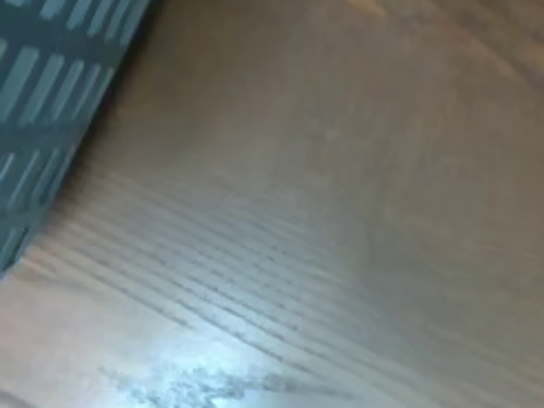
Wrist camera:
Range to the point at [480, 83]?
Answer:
~35.4cm
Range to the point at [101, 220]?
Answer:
~38.4cm
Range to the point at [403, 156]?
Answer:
~36.2cm
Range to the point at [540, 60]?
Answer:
~34.9cm
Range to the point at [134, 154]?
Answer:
~37.9cm
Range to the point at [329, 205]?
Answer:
~36.9cm
